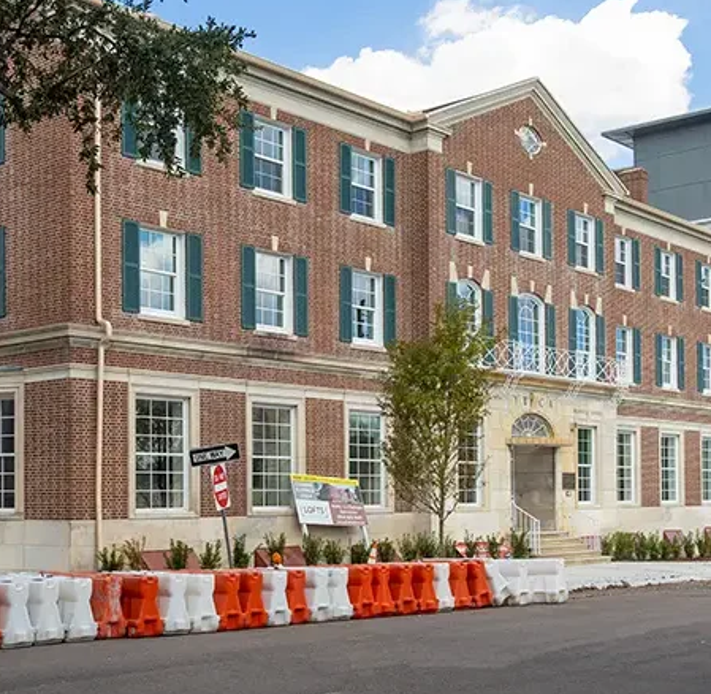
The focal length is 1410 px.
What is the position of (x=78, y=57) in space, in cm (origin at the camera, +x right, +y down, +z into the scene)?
(-312, -325, 1565)

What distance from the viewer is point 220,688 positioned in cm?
1186

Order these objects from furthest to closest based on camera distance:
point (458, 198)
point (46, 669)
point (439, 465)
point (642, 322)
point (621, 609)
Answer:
point (642, 322) → point (458, 198) → point (439, 465) → point (621, 609) → point (46, 669)

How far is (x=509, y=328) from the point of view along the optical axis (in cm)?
3518

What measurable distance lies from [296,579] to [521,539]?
14836 millimetres

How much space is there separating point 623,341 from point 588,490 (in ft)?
16.6

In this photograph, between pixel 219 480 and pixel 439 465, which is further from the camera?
pixel 439 465

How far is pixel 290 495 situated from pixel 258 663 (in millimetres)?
15206

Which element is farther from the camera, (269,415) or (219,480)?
(269,415)

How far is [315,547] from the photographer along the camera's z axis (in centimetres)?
2810

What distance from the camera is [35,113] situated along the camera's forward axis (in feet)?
53.0

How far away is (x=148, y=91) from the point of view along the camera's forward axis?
50.1 feet

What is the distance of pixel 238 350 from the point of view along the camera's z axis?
27.6m

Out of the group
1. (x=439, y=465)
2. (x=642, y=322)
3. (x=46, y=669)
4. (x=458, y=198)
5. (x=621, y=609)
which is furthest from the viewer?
(x=642, y=322)

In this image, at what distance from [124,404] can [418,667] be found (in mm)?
13007

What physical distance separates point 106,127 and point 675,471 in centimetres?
2575

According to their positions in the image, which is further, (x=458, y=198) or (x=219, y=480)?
(x=458, y=198)

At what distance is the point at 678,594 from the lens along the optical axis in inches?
1011

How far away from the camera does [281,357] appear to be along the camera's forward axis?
94.0ft

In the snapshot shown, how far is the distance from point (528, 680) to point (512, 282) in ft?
76.2

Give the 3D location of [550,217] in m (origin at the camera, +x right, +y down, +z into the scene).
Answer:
(5.09, -3.38, 36.90)

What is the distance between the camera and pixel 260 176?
2880 centimetres

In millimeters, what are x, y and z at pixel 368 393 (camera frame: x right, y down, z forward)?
(276, 1024, 31015)
